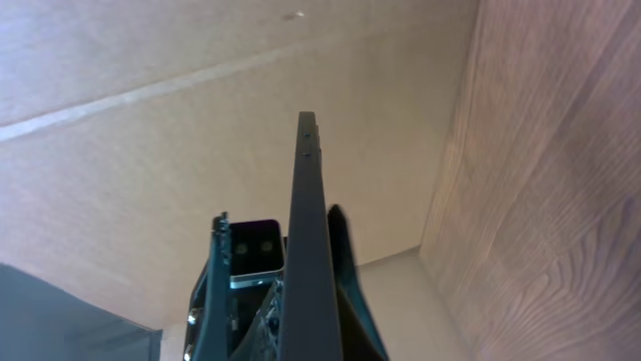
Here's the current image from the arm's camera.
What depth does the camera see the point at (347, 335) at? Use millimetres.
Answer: 62 millimetres
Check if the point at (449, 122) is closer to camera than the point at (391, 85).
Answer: No
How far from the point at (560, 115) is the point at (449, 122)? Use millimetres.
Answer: 213 millimetres
